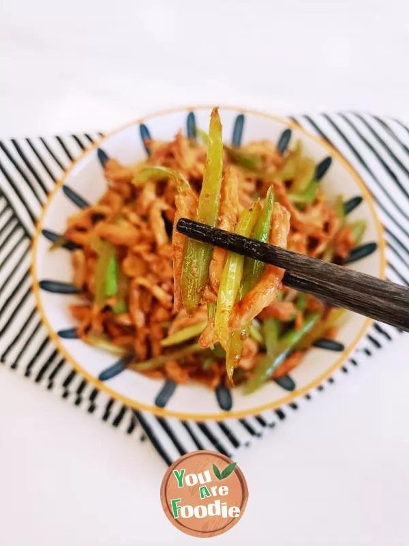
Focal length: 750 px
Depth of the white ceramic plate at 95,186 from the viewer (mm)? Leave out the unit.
478
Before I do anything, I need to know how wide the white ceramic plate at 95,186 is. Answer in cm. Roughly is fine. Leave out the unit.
21
